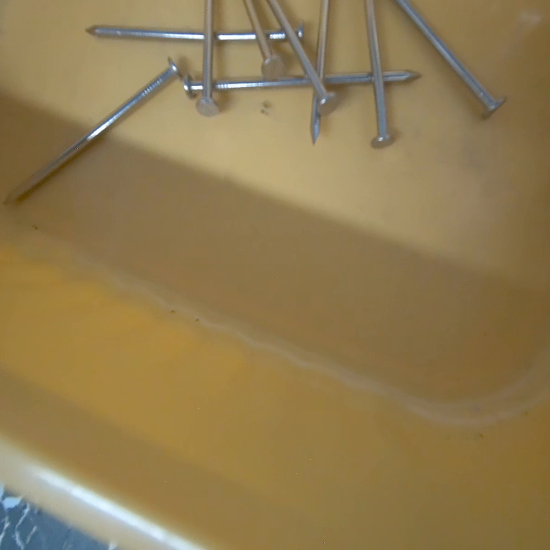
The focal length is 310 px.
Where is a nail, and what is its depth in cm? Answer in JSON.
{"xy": [172, 71], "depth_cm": 10.8}
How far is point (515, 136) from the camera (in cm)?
9.6
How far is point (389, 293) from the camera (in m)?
0.10
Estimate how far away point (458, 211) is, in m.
0.10
